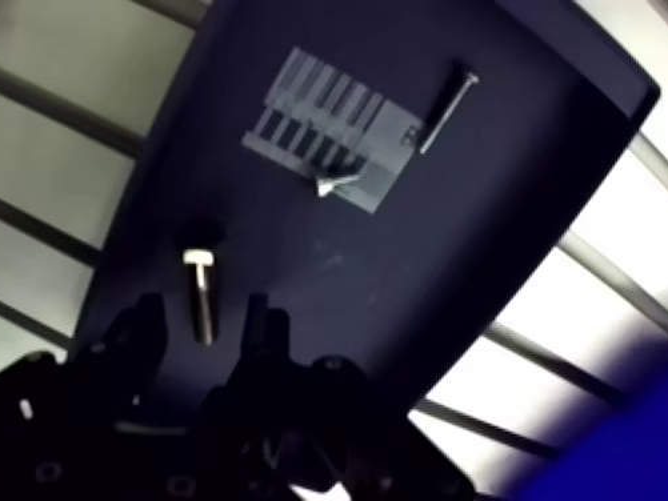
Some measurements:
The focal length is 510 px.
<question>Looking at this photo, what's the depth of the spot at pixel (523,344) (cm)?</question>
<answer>22.2 centimetres</answer>
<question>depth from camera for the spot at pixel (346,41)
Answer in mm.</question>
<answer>146 millimetres</answer>
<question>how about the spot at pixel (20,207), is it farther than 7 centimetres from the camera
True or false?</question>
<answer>True</answer>
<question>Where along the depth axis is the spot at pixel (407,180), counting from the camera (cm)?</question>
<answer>16.9 centimetres</answer>
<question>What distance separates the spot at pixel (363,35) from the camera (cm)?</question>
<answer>14.5 centimetres</answer>
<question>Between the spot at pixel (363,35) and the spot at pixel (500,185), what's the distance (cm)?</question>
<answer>7.0 centimetres</answer>
